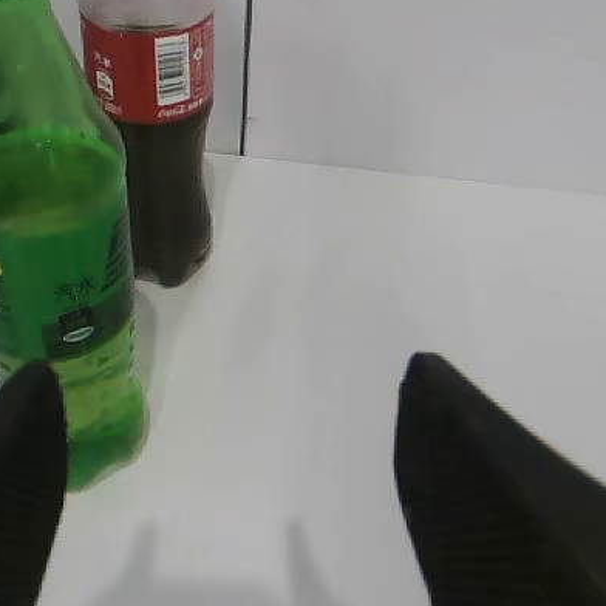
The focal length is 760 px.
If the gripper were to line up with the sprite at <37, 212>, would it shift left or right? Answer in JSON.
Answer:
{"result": "left"}
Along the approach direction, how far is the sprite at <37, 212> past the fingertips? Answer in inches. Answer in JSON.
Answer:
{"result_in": 4}
